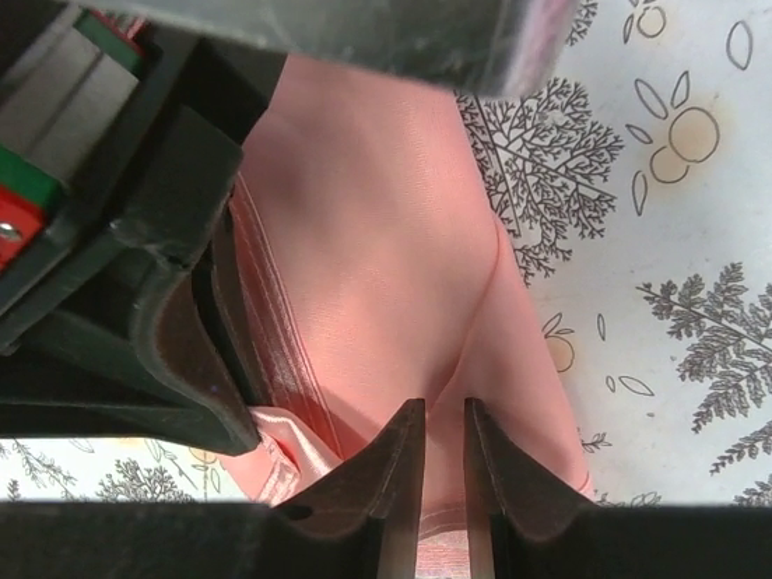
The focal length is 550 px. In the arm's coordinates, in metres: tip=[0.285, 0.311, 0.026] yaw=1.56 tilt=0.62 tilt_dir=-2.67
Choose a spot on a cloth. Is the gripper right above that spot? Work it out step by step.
Cloth: pixel (386, 297)
Where the gripper would land: (447, 407)
Error right in the image ≈ -0.017 m
Error up in the image ≈ 0.030 m
Image right, in the arm's axes = (cos(yaw), sin(yaw)) = (cos(1.56), sin(1.56)) = (0.011, 1.000)
Image up, in the arm's axes = (-sin(yaw), cos(yaw)) = (-1.000, 0.011)
Move = error right × image right + error up × image up = -0.017 × (0.011, 1.000) + 0.030 × (-1.000, 0.011) = (-0.030, -0.017) m
Target = tip + move = (0.285, 0.311) + (-0.030, -0.017) = (0.255, 0.294) m
Length of the move = √((-0.030)² + (-0.017)²) = 0.034 m
Lined up (within 0.02 m)? 0.034 ≥ 0.02, so no
